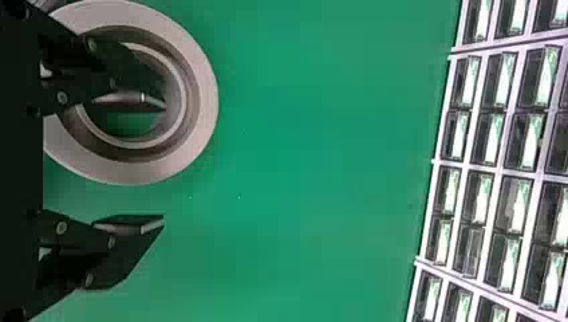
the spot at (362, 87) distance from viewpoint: 341 millimetres
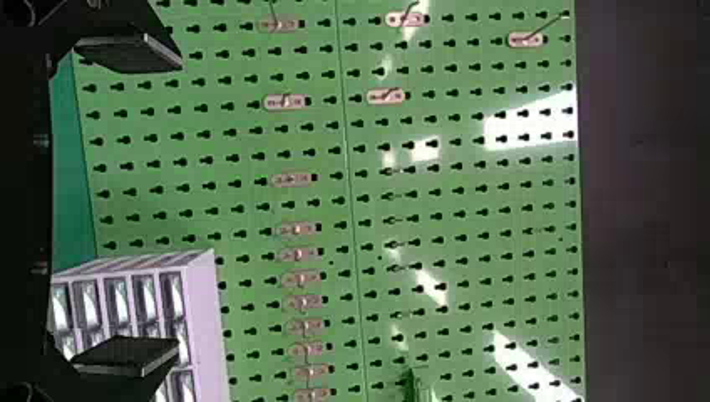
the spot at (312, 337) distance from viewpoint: 744 millimetres
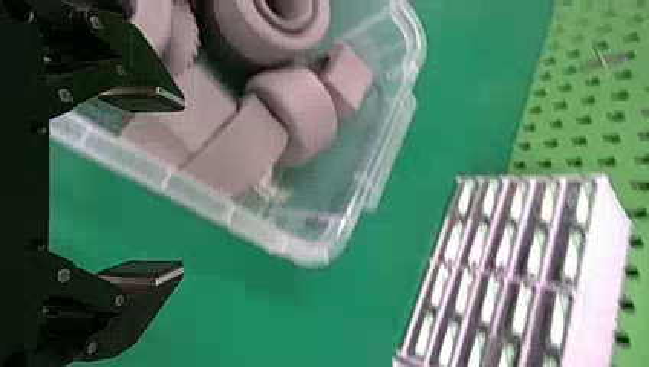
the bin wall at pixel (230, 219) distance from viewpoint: 227 millimetres
